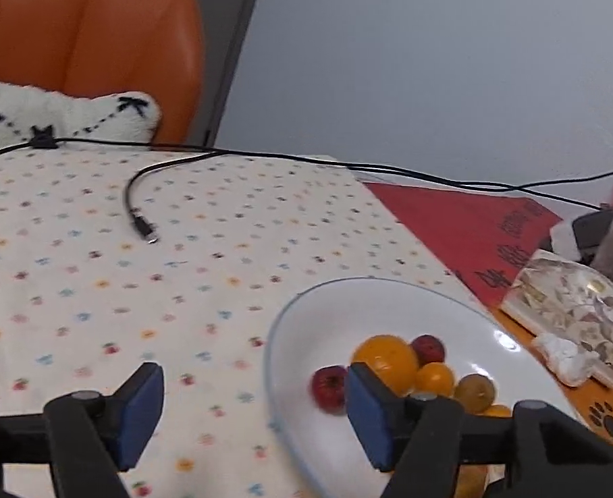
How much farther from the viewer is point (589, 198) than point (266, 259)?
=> 41.2 cm
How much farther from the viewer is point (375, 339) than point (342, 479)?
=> 5.3 cm
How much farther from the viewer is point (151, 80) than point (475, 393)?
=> 44.7 cm
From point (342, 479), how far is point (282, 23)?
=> 154.2 cm
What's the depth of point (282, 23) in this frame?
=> 151.6 cm
